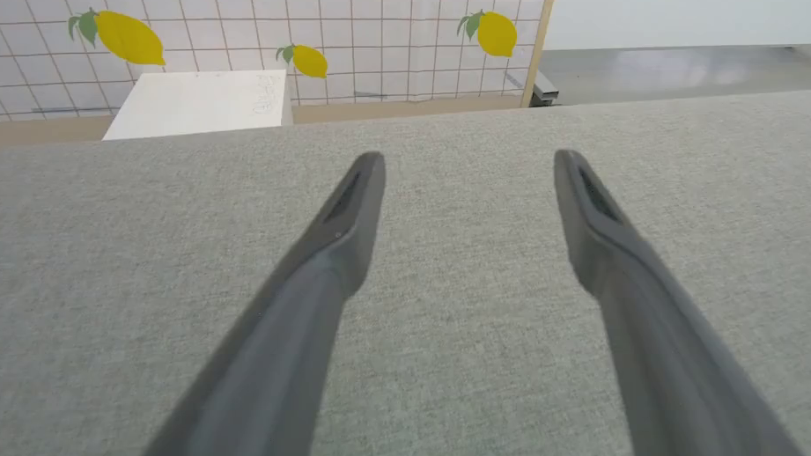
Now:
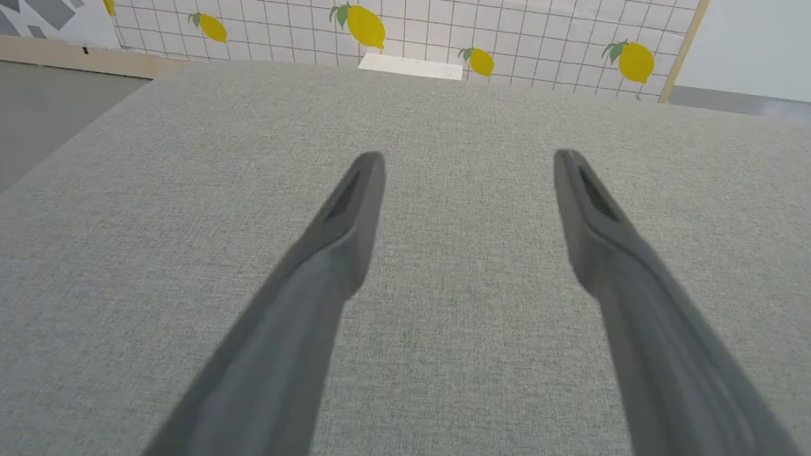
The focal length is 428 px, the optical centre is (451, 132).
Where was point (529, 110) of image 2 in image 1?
[311, 193]
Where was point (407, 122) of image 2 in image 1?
[2, 314]
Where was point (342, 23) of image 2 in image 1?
[92, 38]
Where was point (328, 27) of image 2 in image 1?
[73, 48]
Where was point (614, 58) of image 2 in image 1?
[471, 33]
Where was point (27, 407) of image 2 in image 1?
out of view
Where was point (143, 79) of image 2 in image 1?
out of view
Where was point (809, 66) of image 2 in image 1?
[666, 10]
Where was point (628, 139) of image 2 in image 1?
[491, 220]
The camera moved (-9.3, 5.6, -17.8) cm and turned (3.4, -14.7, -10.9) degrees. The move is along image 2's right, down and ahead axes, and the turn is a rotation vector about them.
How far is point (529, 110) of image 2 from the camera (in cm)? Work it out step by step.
In image 1: (311, 193)
Lens distortion: small
Without the rotation = (311, 193) rotated by (-3.4, 14.7, 10.9) degrees = (413, 199)
Disparity in x = 413 - 529 = -116 px
Pixels from centre = 413 - 451 = -38 px
Depth = (focal length * move right - pixels from centre * move ahead) / disparity = (428 * (-9.3) - (-38) * (-17.8)) / (-116) = (-3980.4 - 676.4) / (-116) = -4656.8 / (-116) = 40.1 cm
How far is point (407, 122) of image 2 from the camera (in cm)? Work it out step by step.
In image 1: (2, 314)
Lens distortion: too large to triangulate
Depth ≈ 35.5 cm
